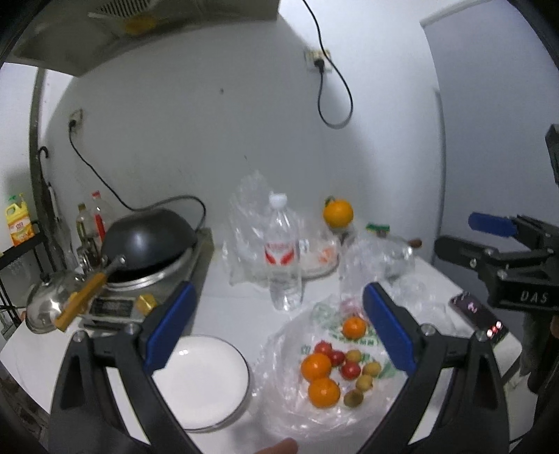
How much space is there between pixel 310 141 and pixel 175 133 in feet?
1.482

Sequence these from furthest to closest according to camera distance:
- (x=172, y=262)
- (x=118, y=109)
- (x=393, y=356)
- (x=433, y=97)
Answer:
(x=433, y=97) > (x=118, y=109) > (x=172, y=262) > (x=393, y=356)

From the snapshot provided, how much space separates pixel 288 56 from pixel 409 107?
50.8 cm

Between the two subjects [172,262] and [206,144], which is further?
[206,144]

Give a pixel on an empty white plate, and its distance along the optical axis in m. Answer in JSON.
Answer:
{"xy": [206, 380], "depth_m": 0.248}

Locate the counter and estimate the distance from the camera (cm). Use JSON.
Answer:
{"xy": [245, 300], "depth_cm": 45.4}

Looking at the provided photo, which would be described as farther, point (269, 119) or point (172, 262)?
point (269, 119)

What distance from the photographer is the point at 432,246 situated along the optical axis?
33.10 inches

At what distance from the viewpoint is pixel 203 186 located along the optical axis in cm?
67.8

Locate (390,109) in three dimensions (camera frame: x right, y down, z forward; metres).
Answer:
(0.424, -0.440, 0.643)

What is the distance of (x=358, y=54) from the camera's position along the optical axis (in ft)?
1.860

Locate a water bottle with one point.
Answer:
[283, 251]

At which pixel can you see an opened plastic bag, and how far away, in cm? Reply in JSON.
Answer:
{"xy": [290, 402], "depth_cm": 21.4}

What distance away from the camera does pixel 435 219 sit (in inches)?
31.47

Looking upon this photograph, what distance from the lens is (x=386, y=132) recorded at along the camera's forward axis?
0.670m

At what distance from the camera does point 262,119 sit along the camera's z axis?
0.630m

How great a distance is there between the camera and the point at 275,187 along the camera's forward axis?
2.300ft

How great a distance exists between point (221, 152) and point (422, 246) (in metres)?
0.939

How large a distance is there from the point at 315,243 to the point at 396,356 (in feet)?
1.475

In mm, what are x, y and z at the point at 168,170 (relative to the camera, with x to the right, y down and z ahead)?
(-373, -188, 648)

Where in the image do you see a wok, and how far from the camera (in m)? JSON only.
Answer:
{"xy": [150, 241], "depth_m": 0.447}

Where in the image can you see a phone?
[480,319]

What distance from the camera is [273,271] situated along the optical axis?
1.273 feet
